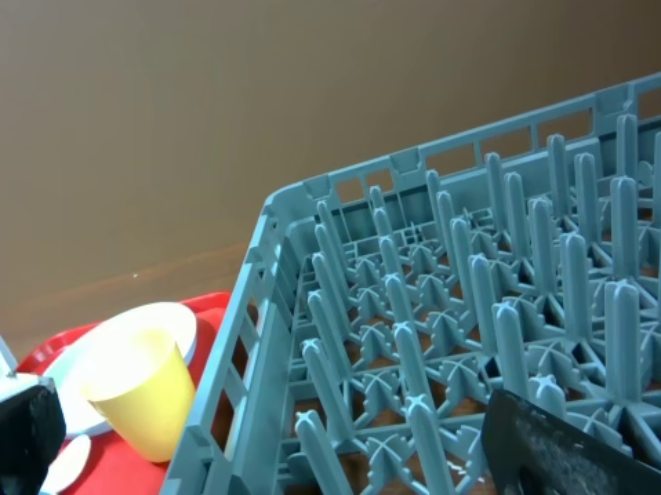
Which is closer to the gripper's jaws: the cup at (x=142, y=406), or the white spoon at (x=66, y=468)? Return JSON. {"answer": "cup"}
